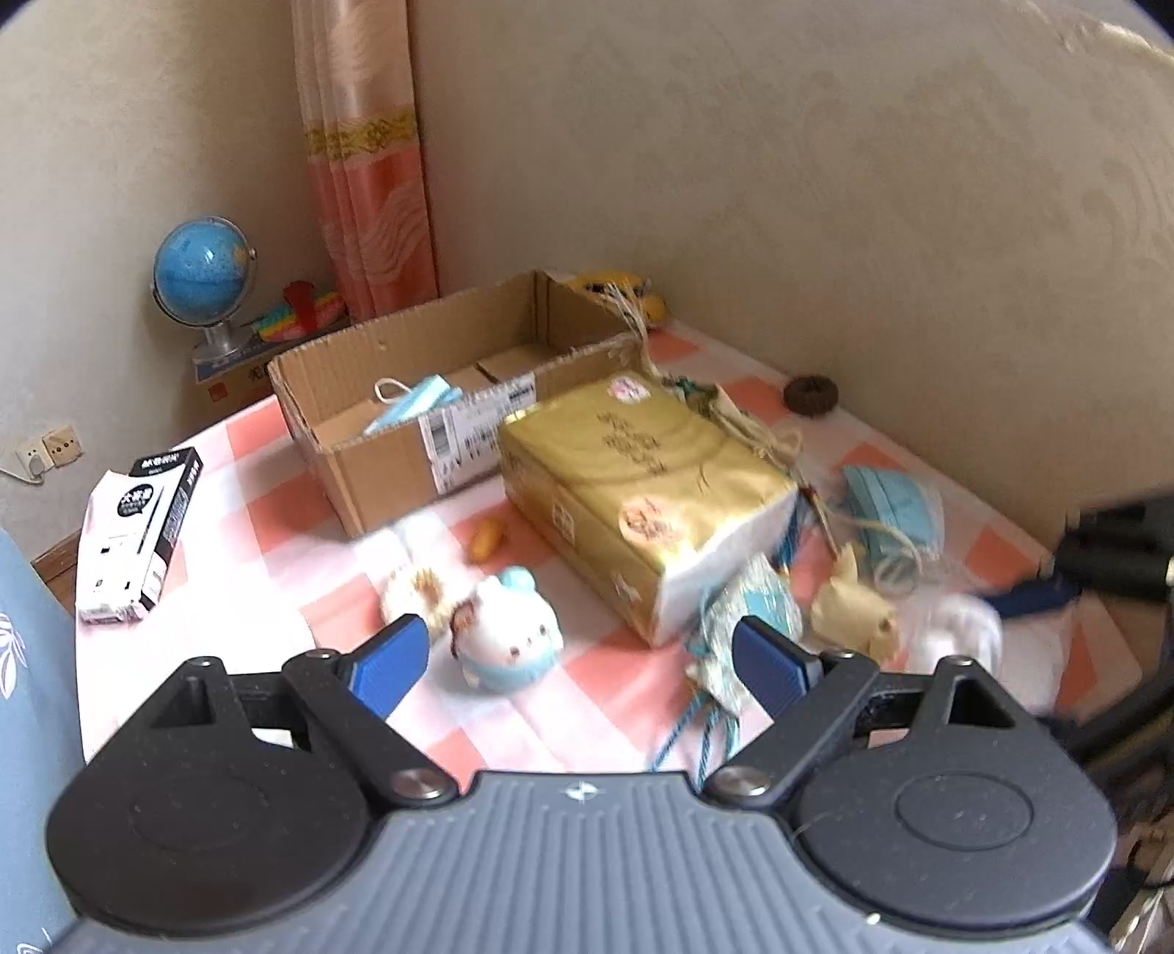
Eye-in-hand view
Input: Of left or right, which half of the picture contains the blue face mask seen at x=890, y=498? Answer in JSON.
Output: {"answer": "right"}
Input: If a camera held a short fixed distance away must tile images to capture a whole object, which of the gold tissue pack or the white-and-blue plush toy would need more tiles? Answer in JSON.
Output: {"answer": "the gold tissue pack"}
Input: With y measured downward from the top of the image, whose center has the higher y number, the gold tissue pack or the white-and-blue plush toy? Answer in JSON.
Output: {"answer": "the white-and-blue plush toy"}
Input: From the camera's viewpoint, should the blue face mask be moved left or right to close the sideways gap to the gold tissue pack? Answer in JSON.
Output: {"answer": "left"}
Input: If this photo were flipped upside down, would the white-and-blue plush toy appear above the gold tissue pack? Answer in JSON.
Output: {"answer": "yes"}
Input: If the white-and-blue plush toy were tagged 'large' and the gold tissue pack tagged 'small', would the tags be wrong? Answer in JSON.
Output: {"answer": "yes"}
